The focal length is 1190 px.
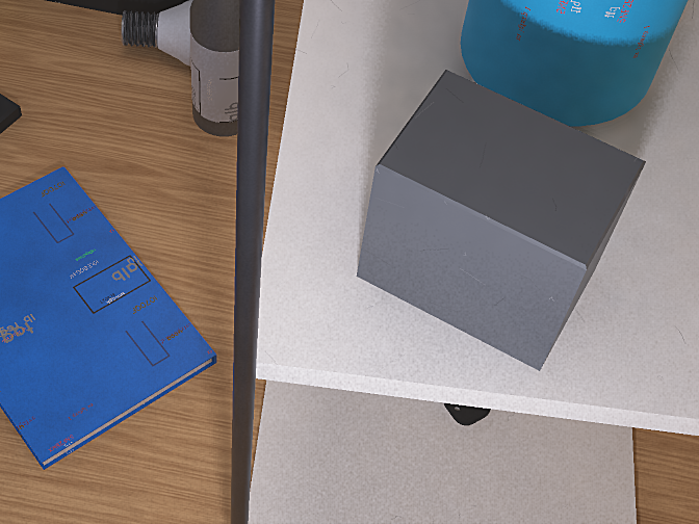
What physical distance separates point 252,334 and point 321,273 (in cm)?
5.8

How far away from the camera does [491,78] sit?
0.52 metres

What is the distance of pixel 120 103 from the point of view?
0.84m

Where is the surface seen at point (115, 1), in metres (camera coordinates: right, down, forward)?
(-0.173, -0.193, 0.875)

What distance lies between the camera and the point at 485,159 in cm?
41.9

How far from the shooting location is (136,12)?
33.13 inches

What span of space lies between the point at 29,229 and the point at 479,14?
0.37 m

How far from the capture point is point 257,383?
724 millimetres

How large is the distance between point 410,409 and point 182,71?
1.035 feet

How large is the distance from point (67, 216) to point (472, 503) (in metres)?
0.32

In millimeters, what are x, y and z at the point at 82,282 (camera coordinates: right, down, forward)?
(-168, 13, 740)

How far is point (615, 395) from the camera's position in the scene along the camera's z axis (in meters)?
0.45

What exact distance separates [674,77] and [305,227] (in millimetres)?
193

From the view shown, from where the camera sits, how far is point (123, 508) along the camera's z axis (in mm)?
671

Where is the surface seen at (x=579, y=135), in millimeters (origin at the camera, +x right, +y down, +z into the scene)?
(83, -45, 430)

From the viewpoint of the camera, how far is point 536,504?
0.68 metres

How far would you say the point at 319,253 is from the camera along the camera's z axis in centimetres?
47.8
